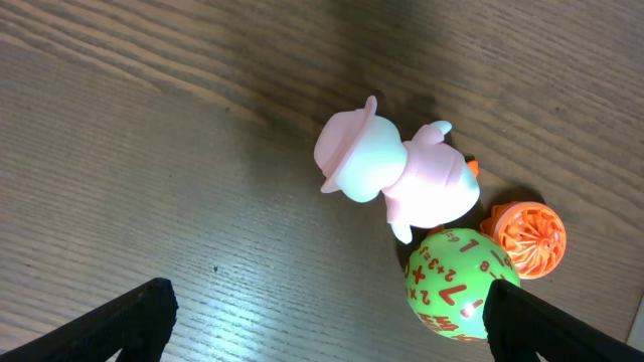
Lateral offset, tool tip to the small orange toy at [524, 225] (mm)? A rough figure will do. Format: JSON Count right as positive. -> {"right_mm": 134}
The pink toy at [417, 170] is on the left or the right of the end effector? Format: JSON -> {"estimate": "right"}
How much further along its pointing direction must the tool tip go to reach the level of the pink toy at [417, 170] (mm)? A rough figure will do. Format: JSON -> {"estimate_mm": 100}
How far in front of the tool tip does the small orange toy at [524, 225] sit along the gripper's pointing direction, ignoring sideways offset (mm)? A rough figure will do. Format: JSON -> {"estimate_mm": 111}
